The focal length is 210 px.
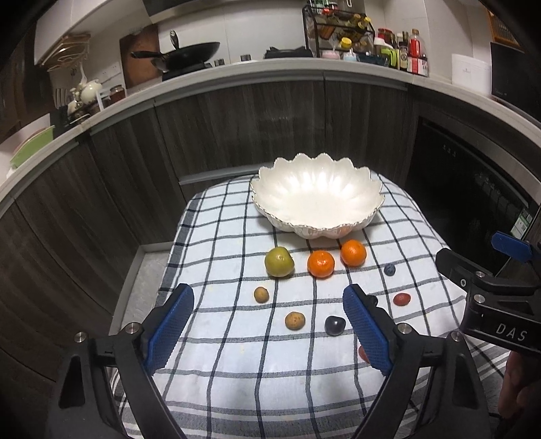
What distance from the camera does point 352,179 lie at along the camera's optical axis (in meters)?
0.47

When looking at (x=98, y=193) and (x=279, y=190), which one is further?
(x=98, y=193)

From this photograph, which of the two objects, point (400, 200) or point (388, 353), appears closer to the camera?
point (388, 353)

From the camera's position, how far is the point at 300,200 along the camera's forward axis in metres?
0.48

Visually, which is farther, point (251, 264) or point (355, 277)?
point (251, 264)

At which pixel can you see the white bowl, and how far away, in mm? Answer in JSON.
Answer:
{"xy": [318, 199], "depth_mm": 475}

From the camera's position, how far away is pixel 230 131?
66.0 cm

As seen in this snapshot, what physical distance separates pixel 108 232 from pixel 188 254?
2.224ft

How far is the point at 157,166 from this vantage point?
0.71 metres

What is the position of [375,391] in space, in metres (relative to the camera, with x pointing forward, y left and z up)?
(0.175, -0.136, -0.203)

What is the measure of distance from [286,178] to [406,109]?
24.25 inches

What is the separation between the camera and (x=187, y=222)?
0.46 meters

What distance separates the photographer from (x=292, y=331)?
10.38 inches

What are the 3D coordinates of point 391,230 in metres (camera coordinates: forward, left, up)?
(0.380, -0.258, 0.000)

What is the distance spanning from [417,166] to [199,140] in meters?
0.87

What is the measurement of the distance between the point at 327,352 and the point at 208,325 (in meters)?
0.17

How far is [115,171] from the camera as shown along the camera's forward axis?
0.69 m

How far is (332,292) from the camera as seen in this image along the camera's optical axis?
30.4 centimetres
